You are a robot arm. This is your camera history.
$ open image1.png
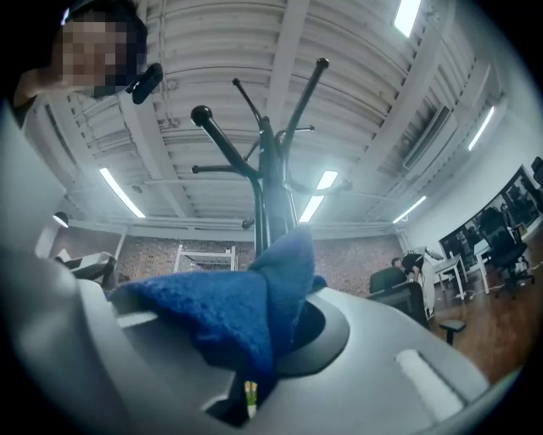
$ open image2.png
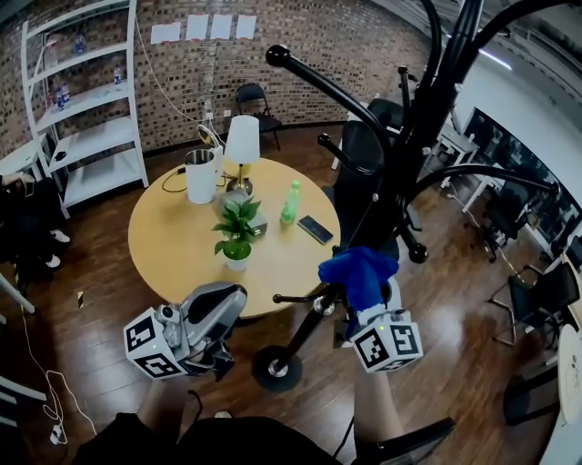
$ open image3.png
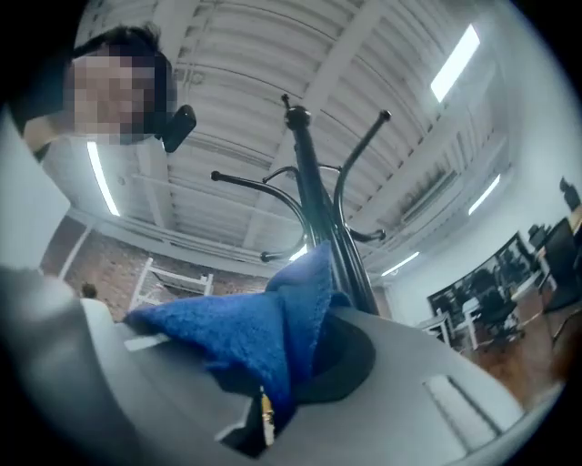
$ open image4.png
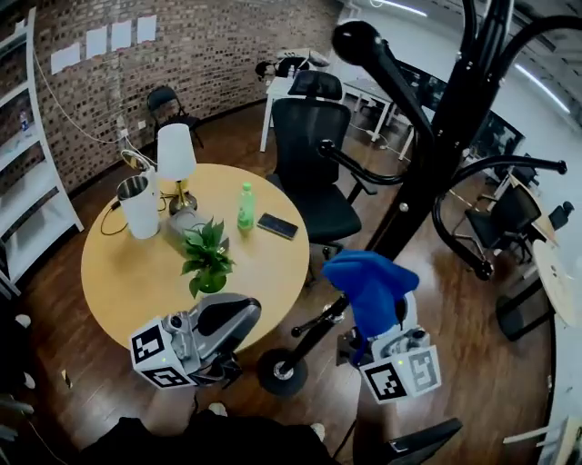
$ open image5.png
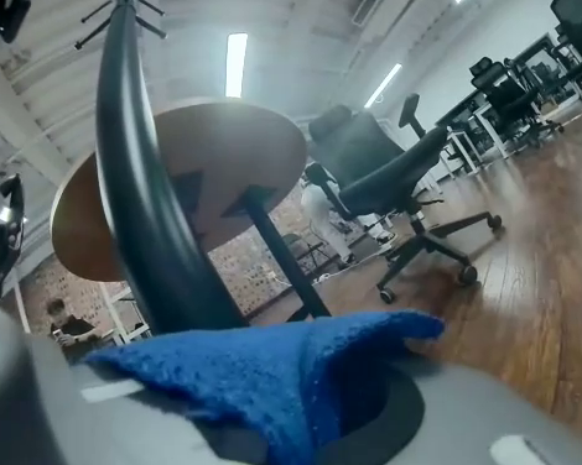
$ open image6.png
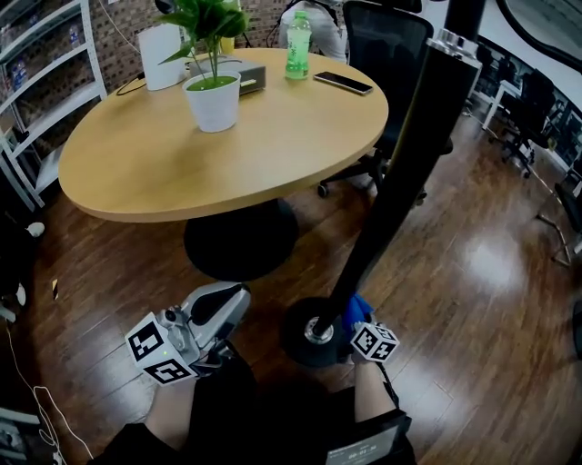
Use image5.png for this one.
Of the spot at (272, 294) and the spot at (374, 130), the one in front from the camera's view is the spot at (374, 130).
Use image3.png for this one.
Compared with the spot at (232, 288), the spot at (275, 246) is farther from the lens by 70 cm.
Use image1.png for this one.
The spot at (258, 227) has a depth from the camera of 17 cm.
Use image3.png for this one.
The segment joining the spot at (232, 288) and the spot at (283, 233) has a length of 146 cm.
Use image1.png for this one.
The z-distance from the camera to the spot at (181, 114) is 116 cm.
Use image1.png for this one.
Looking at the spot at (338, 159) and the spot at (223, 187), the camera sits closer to the spot at (338, 159).
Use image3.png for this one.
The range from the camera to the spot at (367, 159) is 167 cm.
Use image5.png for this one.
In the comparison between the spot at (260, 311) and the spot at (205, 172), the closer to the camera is the spot at (205, 172).
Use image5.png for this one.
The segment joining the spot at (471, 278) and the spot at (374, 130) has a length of 102 cm.
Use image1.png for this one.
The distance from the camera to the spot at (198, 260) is 230 cm.
